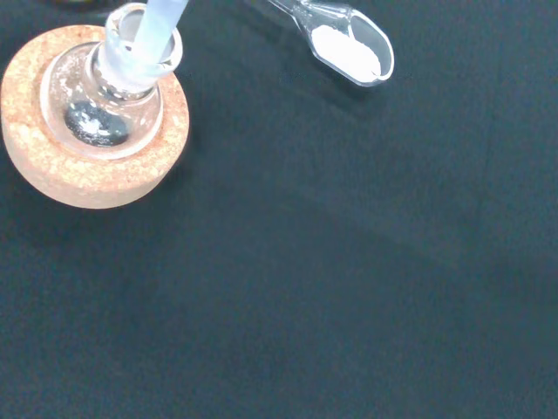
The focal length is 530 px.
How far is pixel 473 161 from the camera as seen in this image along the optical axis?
0.371m

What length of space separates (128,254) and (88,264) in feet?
0.060

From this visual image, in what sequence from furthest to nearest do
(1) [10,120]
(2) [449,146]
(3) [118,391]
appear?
(2) [449,146] > (3) [118,391] > (1) [10,120]

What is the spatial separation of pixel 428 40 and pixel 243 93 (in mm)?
157

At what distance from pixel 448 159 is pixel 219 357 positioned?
205 millimetres

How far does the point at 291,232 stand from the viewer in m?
0.295

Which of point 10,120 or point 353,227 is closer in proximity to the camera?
point 10,120

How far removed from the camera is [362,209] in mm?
319

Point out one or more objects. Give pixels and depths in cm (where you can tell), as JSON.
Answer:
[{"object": "stem", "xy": [157, 22]}, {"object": "round-bottom flask", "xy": [113, 100], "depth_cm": 21.9}]

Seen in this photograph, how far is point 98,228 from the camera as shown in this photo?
0.250m

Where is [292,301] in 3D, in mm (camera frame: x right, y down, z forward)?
(6, 49, 284)

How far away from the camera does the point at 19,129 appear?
0.711ft

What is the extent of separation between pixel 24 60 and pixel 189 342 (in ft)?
0.473

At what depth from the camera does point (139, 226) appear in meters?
0.259

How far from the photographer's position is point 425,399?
306 mm

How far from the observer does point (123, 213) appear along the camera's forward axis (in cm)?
25.7

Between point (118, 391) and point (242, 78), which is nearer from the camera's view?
point (118, 391)

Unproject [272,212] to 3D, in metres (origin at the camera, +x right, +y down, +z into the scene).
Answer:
(-0.005, 0.001, 0.292)
